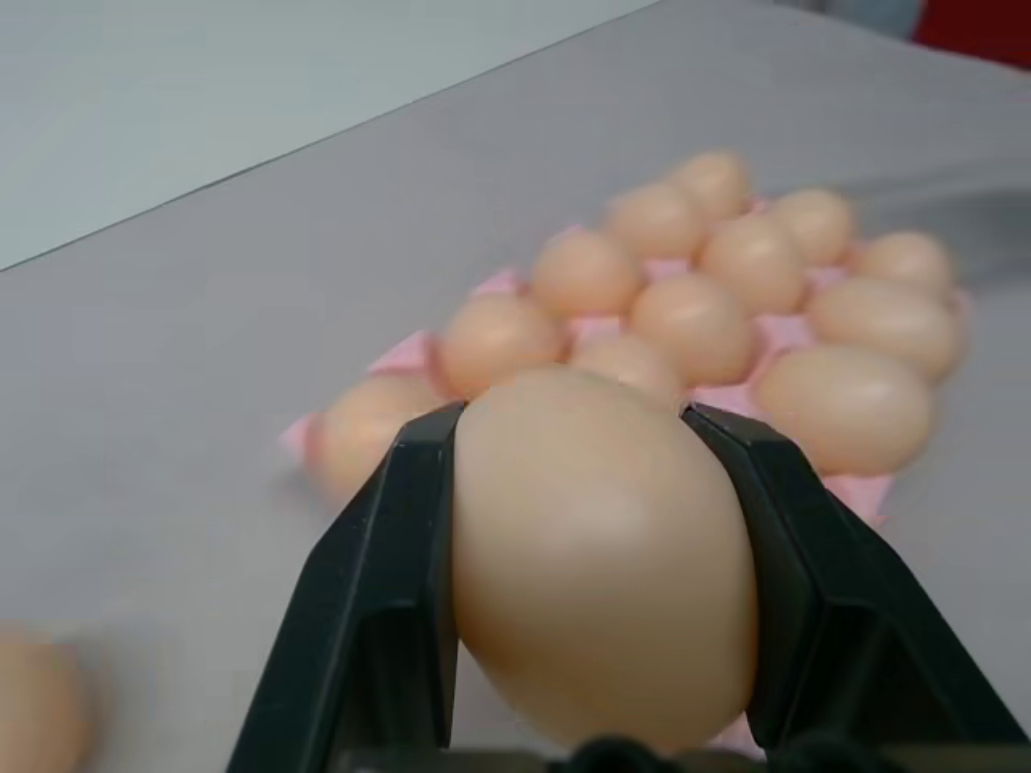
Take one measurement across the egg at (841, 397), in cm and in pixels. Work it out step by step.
Real size ≈ 4.2 cm
Edge pixels: (792, 352), (910, 462)
Apparent size = √((910 − 792)² + (462 − 352)²) = 161 px
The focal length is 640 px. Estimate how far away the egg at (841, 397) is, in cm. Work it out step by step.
Depth = focal length × real size ÷ apparent size = 640 × 4.2 ÷ 161 = 16.7 cm
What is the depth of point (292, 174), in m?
0.311
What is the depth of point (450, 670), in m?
0.067
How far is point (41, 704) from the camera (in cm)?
12.5
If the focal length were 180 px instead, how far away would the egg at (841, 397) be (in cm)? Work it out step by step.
Depth = focal length × real size ÷ apparent size = 180 × 4.2 ÷ 161 = 4.7 cm
